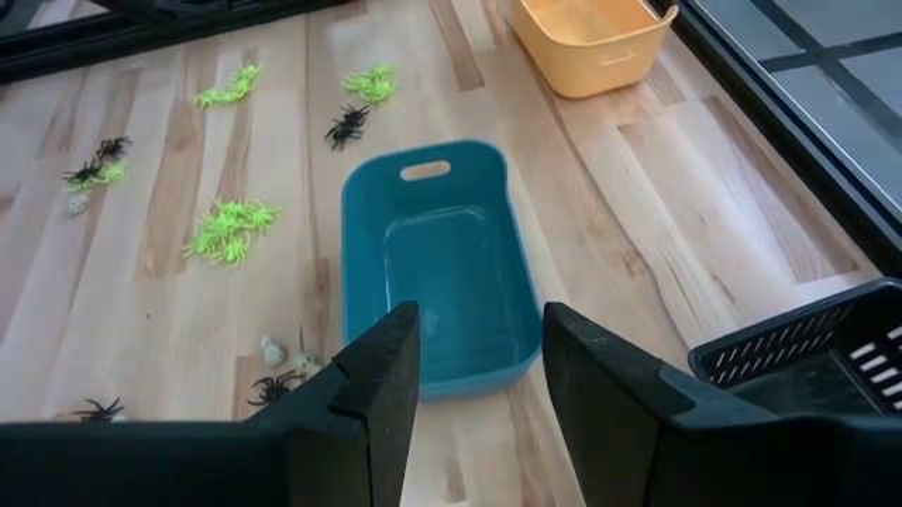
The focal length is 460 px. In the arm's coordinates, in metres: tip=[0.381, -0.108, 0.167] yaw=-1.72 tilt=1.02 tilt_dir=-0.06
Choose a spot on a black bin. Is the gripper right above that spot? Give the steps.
Black bin: pixel (812, 361)
Spot straight below the gripper: (511, 474)
Gap right in the picture ≈ 0.166 m
Gap up in the picture ≈ 0.050 m
Picture right, in the arm's axes = (cos(yaw), sin(yaw)) = (cos(-1.72), sin(-1.72)) = (-0.149, -0.989)
Picture up, in the arm's axes = (-sin(yaw), cos(yaw)) = (0.989, -0.149)
Move = gap right × picture right + gap up × picture up = 0.166 × (-0.149, -0.989) + 0.050 × (0.989, -0.149) = (0.025, -0.172) m
Target = tip + move = (0.381, -0.108) + (0.025, -0.172) = (0.406, -0.280) m
Length of the move = √(0.025² + (-0.172)²) = 0.174 m
Lined up (within 0.02 m)? 0.174 ≥ 0.02, so no
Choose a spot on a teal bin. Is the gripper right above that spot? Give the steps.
Teal bin: pixel (430, 238)
Spot straight below the gripper: (511, 474)
Gap right in the picture ≈ -0.045 m
Gap up in the picture ≈ 0.151 m
Picture right, in the arm's axes = (cos(yaw), sin(yaw)) = (cos(-1.72), sin(-1.72)) = (-0.149, -0.989)
Picture up, in the arm's axes = (-sin(yaw), cos(yaw)) = (0.989, -0.149)
Move = gap right × picture right + gap up × picture up = -0.045 × (-0.149, -0.989) + 0.151 × (0.989, -0.149) = (0.156, 0.022) m
Target = tip + move = (0.381, -0.108) + (0.156, 0.022) = (0.537, -0.086) m
Length of the move = √(0.156² + 0.022²) = 0.158 m
Lined up (within 0.02 m)? 0.158 ≥ 0.02, so no
